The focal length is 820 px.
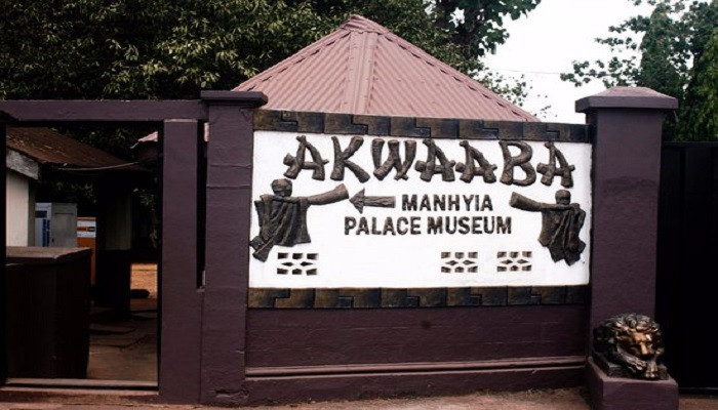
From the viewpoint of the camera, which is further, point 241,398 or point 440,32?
point 440,32

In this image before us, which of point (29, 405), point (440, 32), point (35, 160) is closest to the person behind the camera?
point (29, 405)

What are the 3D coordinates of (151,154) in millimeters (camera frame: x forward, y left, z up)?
(9484, 2413, 590)

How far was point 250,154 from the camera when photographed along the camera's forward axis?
6574 millimetres

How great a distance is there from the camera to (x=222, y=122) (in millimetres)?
6566

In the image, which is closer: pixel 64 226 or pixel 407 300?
pixel 407 300

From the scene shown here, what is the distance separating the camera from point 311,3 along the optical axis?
58.2 feet

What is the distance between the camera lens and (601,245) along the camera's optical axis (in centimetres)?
700

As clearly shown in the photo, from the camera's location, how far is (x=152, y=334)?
12188 millimetres

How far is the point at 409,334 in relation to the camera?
689cm

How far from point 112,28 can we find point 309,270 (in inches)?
394

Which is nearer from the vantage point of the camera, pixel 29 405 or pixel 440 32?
pixel 29 405

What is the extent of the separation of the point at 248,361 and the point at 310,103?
12.4 ft

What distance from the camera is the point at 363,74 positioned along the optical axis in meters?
9.93

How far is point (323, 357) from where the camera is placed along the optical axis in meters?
6.74

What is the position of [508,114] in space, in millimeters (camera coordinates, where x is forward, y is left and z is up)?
(10305, -1883, 1146)

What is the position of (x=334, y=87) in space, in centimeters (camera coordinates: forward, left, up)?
(980, 29, 141)

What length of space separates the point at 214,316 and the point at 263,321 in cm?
39

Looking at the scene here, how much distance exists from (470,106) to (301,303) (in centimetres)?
446

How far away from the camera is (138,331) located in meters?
12.3

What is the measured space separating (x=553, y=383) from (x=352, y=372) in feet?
5.85

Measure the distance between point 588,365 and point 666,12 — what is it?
21.4 metres

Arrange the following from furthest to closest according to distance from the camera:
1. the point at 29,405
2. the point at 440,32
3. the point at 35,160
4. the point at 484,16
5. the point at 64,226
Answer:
1. the point at 484,16
2. the point at 440,32
3. the point at 64,226
4. the point at 35,160
5. the point at 29,405
